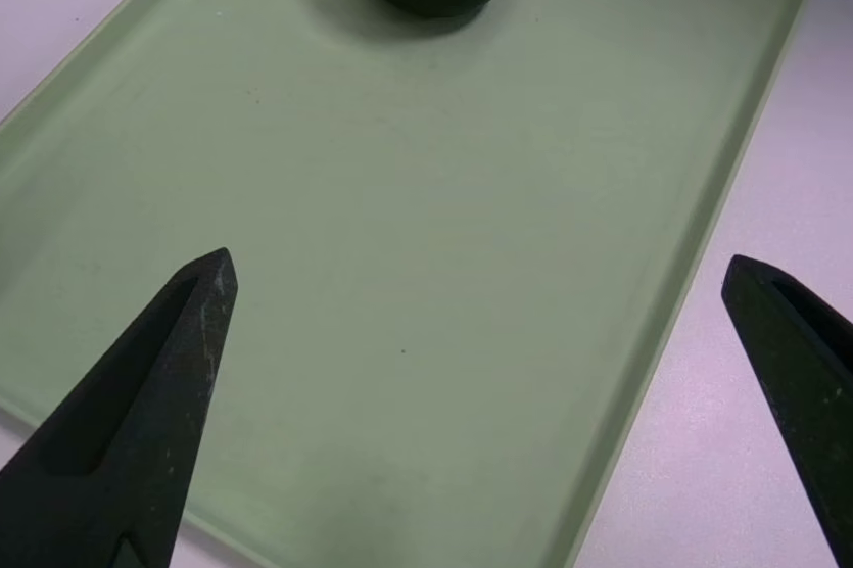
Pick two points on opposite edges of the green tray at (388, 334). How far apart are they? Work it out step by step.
Actual size ≈ 27.2 cm
Opposite edges: (60, 66), (671, 325)
Size in the image = √((671 - 60)² + (325 - 66)²) = 664 px
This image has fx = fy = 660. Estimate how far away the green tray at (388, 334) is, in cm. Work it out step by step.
Depth = focal length · actual size / size in the image = 660 · 27.2 / 664 = 27.0 cm
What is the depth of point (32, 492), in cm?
7.1
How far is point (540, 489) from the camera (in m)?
0.236
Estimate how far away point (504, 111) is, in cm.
29.5
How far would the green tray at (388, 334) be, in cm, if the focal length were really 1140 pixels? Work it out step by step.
Depth = focal length · actual size / size in the image = 1140 · 27.2 / 664 = 46.7 cm
